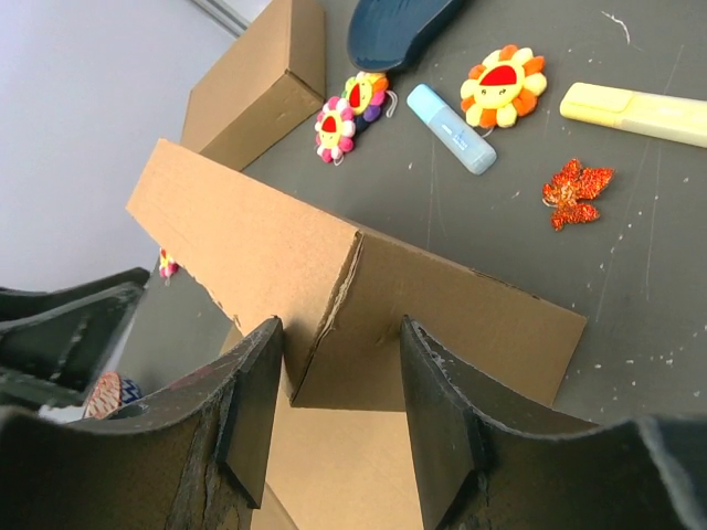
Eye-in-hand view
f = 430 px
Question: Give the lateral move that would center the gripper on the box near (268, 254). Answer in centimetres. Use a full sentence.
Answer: To be in line with the box near (268, 254), the fingertips should slide 2.9 cm to the left.

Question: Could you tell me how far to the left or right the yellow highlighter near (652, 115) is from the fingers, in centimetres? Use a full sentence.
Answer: The left-right offset of the yellow highlighter near (652, 115) with respect to the end effector is 17.7 cm to the right.

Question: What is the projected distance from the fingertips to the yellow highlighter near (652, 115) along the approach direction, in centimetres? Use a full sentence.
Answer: Counting only the direction the gripper points, the yellow highlighter near (652, 115) is ahead of the jaw tips by 14.6 cm.

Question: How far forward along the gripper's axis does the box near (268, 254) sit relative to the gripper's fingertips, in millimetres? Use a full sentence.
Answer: The remaining forward travel before the fingers are even with the box near (268, 254) is 32 mm.

